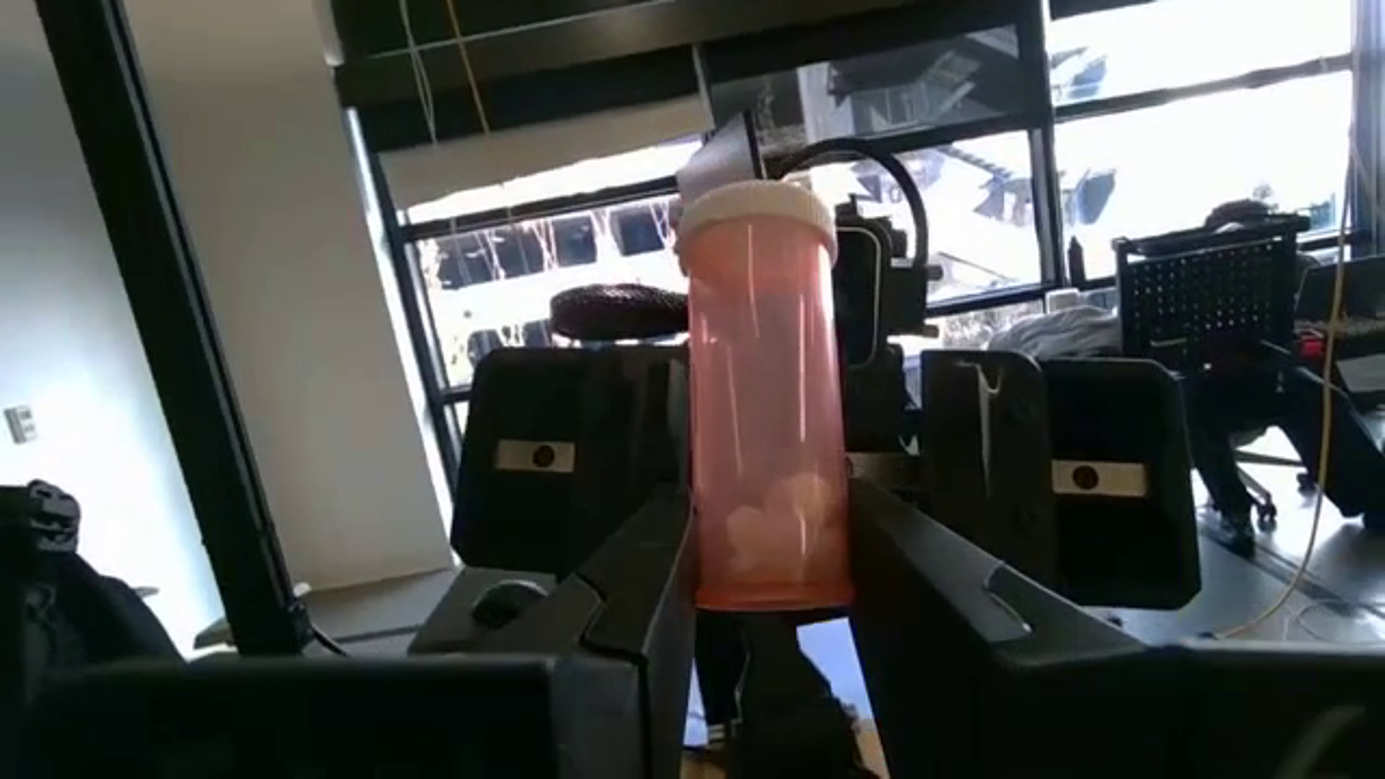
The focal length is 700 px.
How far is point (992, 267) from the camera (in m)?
3.491
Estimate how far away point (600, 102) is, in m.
3.468
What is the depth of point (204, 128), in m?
3.185
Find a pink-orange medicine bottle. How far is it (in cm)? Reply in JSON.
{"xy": [758, 230], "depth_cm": 10.6}
